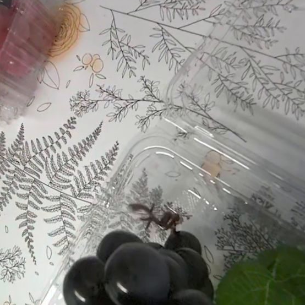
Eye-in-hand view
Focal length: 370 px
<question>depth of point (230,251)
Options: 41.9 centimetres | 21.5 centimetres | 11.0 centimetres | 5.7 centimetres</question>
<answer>21.5 centimetres</answer>
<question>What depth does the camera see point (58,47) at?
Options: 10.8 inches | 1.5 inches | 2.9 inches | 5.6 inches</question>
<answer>10.8 inches</answer>
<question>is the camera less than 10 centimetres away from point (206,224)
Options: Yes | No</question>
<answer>No</answer>
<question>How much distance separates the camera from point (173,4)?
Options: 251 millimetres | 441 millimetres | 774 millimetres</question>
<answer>251 millimetres</answer>
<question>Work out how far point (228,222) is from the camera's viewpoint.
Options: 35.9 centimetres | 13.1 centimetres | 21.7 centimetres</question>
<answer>21.7 centimetres</answer>
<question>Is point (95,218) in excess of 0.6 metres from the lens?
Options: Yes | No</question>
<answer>No</answer>
